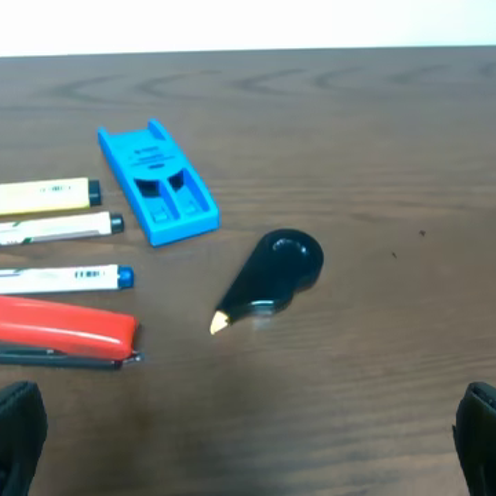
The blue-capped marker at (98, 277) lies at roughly 27.8 centimeters from the camera.
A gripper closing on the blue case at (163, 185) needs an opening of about 5.4 centimeters.
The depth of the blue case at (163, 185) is 33.2 centimeters.
